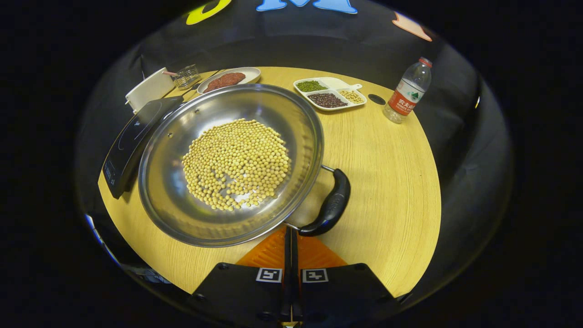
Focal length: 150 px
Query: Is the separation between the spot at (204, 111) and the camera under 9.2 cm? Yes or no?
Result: no
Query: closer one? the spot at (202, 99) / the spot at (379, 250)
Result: spot at (379, 250)
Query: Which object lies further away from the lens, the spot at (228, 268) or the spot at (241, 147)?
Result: spot at (241, 147)
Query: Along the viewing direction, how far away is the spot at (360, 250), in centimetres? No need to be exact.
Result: 15
